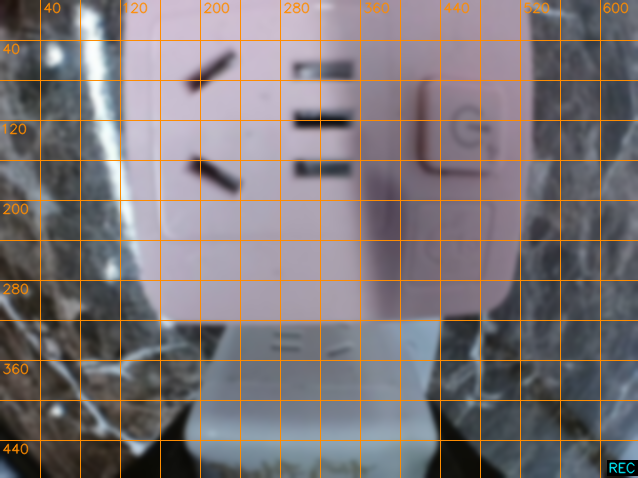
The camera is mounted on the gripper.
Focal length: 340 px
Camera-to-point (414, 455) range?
6.8cm
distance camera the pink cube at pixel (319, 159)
5.1cm
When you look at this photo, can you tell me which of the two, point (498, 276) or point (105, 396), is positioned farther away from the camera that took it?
point (105, 396)
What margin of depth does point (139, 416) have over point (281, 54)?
11.7cm
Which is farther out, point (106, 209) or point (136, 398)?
point (136, 398)
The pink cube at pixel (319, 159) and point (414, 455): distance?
7.0cm
